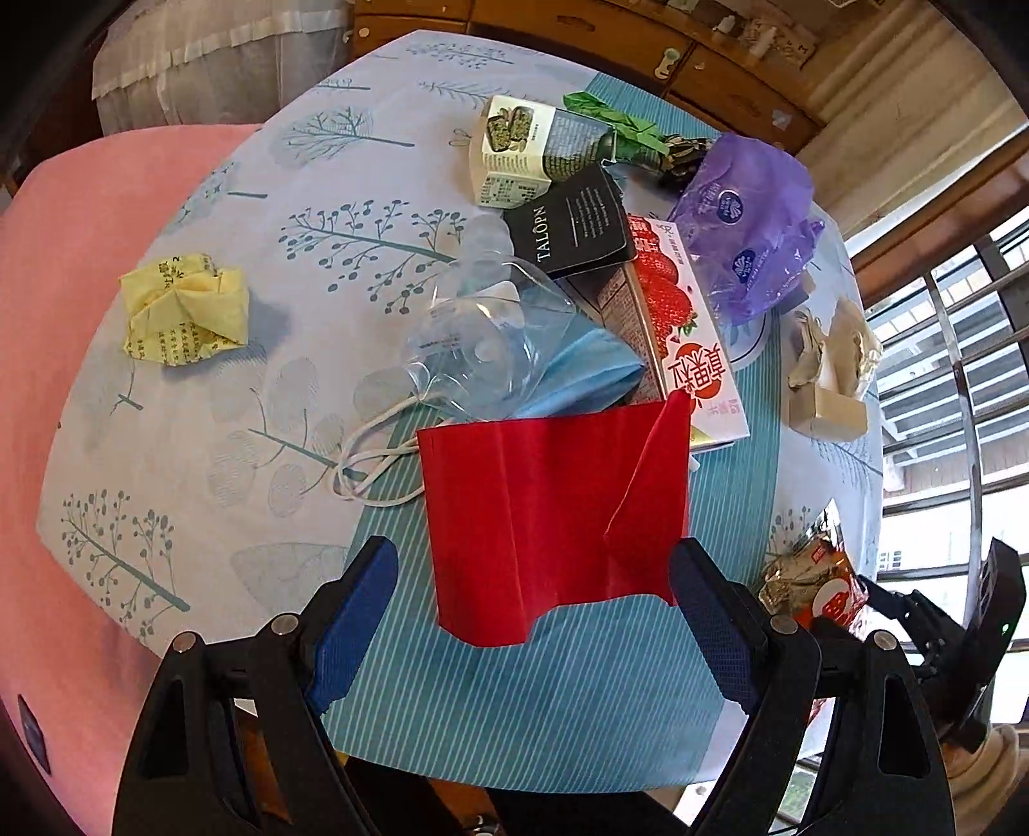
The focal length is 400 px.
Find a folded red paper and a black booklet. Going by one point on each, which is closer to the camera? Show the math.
Folded red paper: at (553, 508), depth ~ 16.6 cm
Black booklet: at (573, 226), depth ~ 19.3 cm
Depths: 16.6 < 19.3
Closer to the camera: folded red paper
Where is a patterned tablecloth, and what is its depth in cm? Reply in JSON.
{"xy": [322, 192], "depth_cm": 19.7}
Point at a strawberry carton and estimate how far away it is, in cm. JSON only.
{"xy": [682, 334], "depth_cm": 18.3}
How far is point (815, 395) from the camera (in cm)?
21.8
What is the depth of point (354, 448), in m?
0.17
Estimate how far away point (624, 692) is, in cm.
17.4
